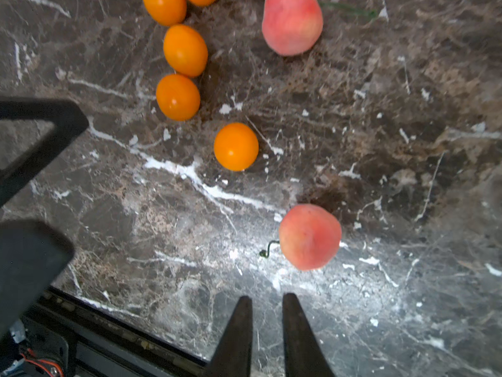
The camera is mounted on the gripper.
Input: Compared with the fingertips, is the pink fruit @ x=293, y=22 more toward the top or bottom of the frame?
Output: The pink fruit @ x=293, y=22 is nearer the top of the frame than the fingertips.
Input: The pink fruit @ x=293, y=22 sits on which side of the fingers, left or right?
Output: Going by the photo, right.
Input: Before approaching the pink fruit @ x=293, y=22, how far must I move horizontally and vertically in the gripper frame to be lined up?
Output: It's 0.5 in to the right and 4.4 in up.
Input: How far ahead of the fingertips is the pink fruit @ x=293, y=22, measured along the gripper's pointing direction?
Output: I'd say 3.7 in.
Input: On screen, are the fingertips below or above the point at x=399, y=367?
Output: In the photo, the fingertips are above the point at x=399, y=367.
